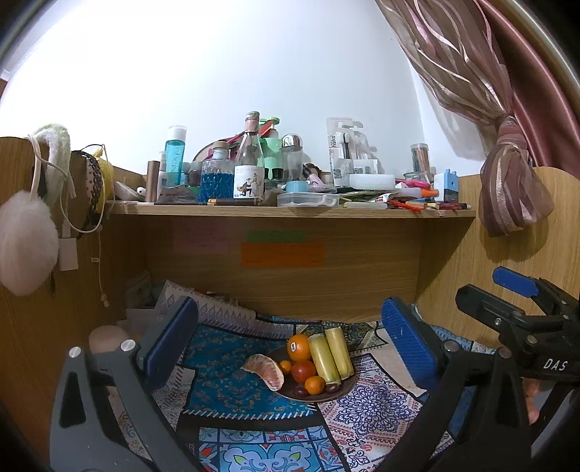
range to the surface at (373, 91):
551 millimetres
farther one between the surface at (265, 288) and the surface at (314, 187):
The surface at (265, 288)
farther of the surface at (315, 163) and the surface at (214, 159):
The surface at (315, 163)
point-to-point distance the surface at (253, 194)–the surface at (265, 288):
285 millimetres
